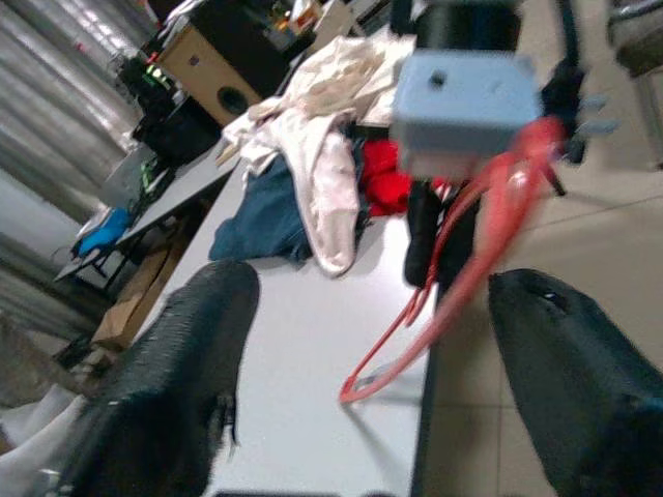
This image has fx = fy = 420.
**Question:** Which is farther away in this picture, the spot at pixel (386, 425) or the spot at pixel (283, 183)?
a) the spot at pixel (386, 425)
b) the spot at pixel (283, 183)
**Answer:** b) the spot at pixel (283, 183)

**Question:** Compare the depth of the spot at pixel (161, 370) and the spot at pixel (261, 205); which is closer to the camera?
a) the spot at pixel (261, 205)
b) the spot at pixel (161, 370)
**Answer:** b) the spot at pixel (161, 370)

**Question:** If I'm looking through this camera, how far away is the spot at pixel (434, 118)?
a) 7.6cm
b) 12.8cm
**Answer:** b) 12.8cm

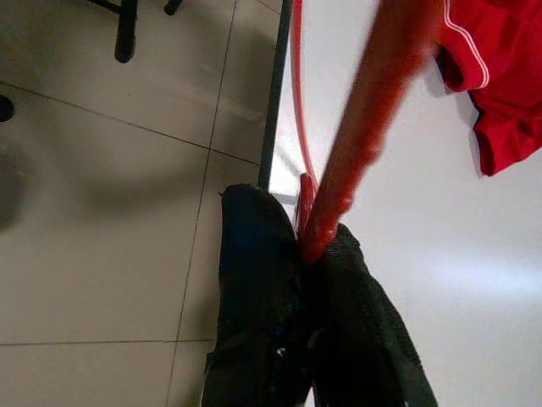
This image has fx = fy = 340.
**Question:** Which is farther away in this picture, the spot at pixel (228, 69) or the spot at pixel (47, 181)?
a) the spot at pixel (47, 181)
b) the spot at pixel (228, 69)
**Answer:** b) the spot at pixel (228, 69)

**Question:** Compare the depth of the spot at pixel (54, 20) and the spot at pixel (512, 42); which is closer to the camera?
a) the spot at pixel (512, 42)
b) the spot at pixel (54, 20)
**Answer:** a) the spot at pixel (512, 42)

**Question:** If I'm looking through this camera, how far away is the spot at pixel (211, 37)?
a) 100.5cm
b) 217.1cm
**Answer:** a) 100.5cm

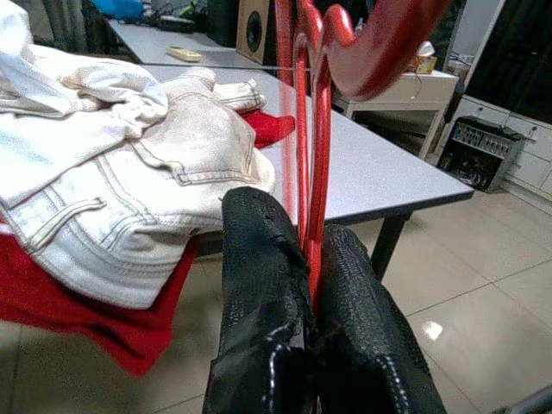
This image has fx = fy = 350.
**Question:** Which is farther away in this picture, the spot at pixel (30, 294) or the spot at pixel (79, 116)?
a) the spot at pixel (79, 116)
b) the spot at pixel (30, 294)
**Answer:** a) the spot at pixel (79, 116)

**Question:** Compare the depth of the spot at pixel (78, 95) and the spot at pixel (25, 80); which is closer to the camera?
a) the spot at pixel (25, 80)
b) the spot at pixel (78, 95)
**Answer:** a) the spot at pixel (25, 80)

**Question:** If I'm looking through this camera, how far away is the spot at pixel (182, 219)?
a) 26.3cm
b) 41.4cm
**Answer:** a) 26.3cm

